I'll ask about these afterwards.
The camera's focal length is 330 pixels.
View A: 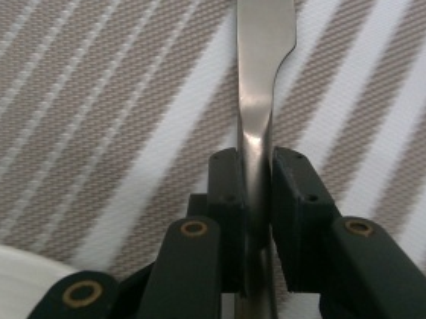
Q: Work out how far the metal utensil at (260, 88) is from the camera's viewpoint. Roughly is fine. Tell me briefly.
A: About 95 millimetres from the camera.
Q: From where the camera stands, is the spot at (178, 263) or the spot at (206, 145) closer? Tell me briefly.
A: That would be the spot at (178, 263).
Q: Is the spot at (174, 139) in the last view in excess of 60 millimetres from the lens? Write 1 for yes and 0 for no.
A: 1
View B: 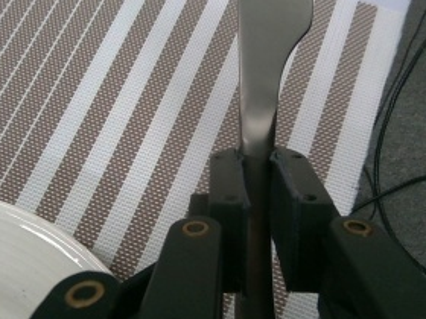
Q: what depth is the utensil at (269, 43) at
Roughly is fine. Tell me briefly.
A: That's 93 millimetres.
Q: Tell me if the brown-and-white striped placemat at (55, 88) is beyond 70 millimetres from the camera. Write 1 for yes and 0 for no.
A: 1
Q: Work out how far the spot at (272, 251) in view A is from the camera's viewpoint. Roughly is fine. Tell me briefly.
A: About 90 millimetres.
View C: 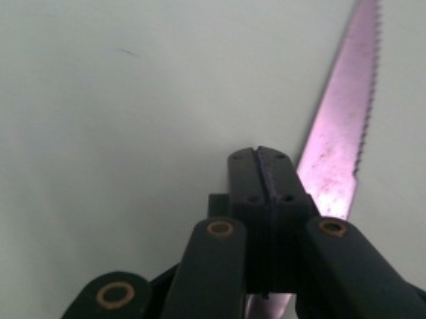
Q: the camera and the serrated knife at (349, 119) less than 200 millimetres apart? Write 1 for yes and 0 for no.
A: 1
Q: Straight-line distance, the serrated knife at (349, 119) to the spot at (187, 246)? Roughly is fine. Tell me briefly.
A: I'd say 75 millimetres.
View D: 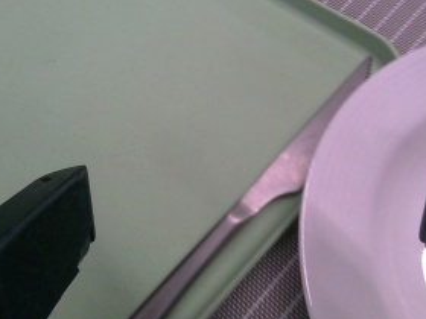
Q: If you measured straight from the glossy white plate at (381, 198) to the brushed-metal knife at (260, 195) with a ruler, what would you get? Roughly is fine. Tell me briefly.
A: That's roughly 58 millimetres.
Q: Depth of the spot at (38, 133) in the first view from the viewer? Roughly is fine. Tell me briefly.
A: Roughly 116 millimetres.
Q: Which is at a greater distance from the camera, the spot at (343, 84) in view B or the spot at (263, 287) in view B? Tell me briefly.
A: The spot at (343, 84) in view B sits farther back.
